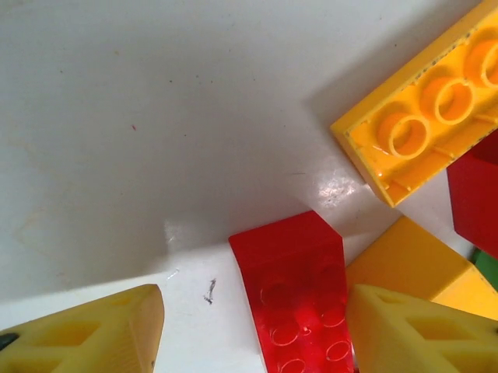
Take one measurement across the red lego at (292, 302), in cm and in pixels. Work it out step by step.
Real span ~ 2.9 cm
Opposite edges: (253, 314), (346, 287)
Apparent span = sqrt((346 - 253)**2 + (314 - 287)**2) = 97 px
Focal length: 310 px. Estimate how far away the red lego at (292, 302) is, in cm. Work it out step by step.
Distance from the camera = focal length * real span / apparent span = 310 * 2.9 / 97 = 9.3 cm
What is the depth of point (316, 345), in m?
0.099
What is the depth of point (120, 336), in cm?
6.6
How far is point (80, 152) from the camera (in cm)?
8.6
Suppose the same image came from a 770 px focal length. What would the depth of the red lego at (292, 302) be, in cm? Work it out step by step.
Distance from the camera = focal length * real span / apparent span = 770 * 2.9 / 97 = 23.0 cm
